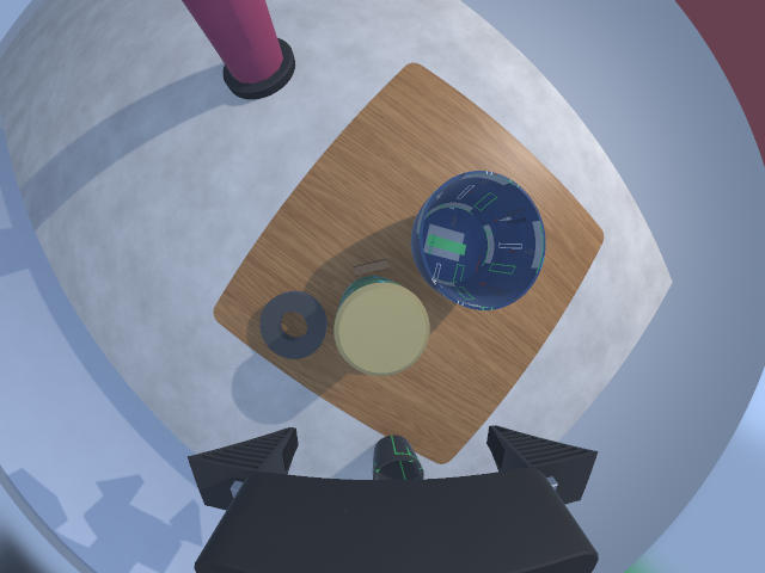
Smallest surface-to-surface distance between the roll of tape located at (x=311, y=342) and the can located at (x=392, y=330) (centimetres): 1.5
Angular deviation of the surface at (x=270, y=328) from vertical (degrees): 89
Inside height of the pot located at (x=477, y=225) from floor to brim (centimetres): 9.2
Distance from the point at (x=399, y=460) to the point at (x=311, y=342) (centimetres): 16.0
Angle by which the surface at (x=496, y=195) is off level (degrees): 85
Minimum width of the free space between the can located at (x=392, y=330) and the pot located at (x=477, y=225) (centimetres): 1.8
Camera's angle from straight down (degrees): 7
